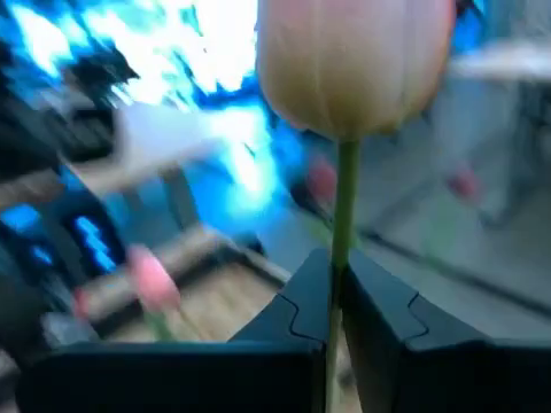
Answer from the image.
From where the picture was taken, the point at (279, 219) is about 2.5 m away.
Checking the point at (20, 142) against the pink tulip @ (351, 63), the farther from the camera turns out to be the point at (20, 142).
Measured from the camera, the closer of the point at (208, 26) and the point at (402, 83) is the point at (402, 83).
From the lens, the point at (110, 182) is about 1.4 m away.
The estimated depth of the point at (362, 158) from the camera is 3.1 m.
